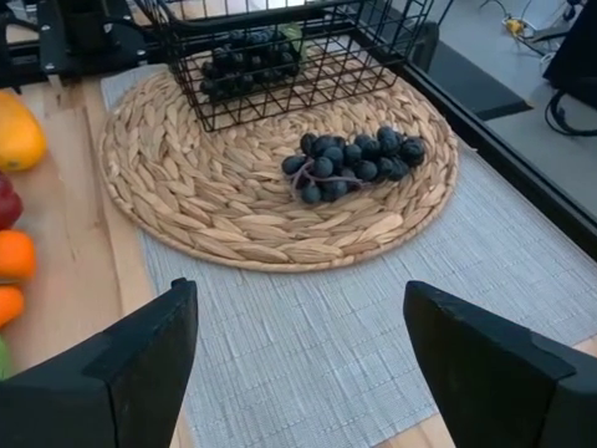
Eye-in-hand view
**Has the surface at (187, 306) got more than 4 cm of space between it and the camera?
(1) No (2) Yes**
(2)

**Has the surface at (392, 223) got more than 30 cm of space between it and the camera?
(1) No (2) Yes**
(2)

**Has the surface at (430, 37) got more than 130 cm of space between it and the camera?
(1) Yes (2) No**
(2)

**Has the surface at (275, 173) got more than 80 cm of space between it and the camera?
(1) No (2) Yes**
(1)

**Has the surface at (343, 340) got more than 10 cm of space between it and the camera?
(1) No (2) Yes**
(2)

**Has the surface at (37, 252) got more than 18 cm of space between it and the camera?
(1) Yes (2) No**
(1)

